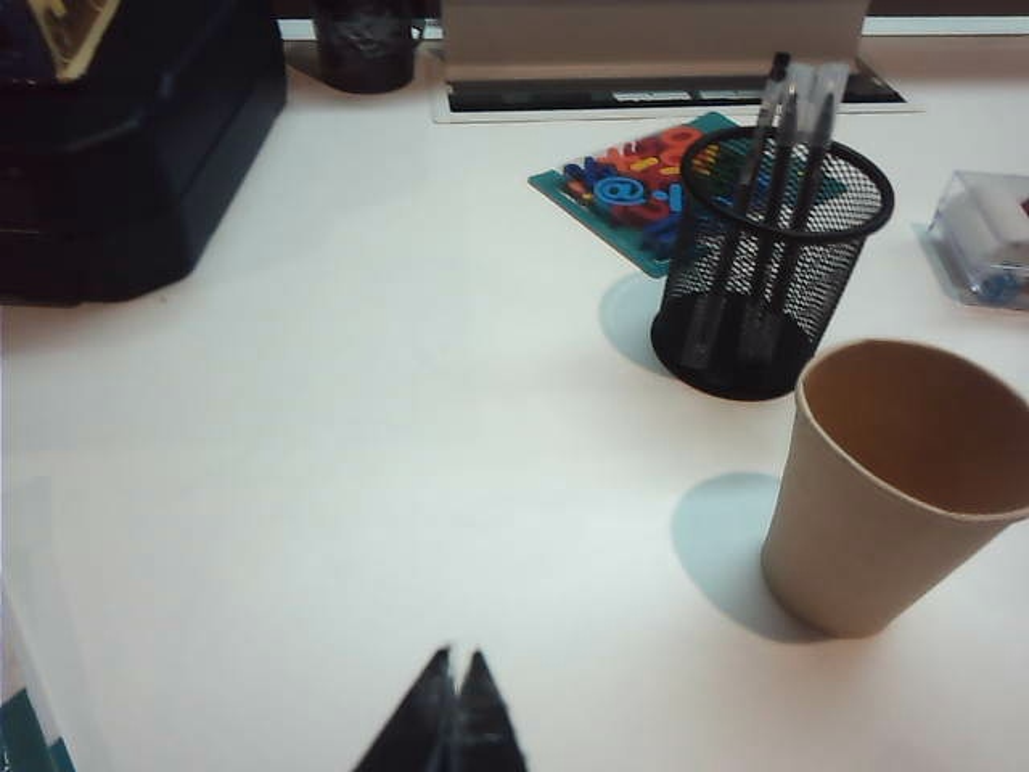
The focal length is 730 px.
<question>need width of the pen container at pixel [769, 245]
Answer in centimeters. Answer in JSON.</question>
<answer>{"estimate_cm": 7.5}</answer>
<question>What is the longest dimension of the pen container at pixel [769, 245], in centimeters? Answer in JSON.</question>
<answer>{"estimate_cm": 11.9}</answer>
